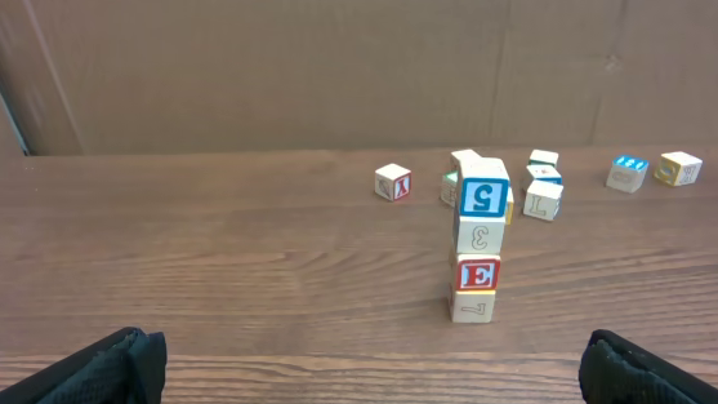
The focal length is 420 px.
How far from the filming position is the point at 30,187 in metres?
0.549

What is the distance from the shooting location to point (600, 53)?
0.548 m

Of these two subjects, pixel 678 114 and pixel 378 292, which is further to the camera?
pixel 678 114

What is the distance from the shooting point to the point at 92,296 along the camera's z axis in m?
0.359

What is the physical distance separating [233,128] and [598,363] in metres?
0.618

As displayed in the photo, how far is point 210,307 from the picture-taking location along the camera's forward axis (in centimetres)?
34.3

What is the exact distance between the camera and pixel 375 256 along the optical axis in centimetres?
39.5

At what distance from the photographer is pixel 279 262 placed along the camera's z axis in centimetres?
39.2

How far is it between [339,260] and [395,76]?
11.88 inches

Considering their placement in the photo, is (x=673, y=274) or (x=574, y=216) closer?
(x=673, y=274)

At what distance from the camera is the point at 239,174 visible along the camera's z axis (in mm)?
560

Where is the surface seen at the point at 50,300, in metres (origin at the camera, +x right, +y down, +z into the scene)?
(-0.266, 0.085, 0.356)

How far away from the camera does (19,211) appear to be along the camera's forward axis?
49.5 cm

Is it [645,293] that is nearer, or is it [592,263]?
[645,293]

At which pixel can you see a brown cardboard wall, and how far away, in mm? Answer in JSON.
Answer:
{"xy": [330, 62], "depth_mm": 575}

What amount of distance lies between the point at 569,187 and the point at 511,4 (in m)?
0.240

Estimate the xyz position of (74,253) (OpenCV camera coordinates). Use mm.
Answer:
(-286, 52, 417)

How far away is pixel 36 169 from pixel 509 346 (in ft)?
2.180

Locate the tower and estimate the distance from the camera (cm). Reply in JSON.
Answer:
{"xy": [480, 245], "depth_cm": 29.0}
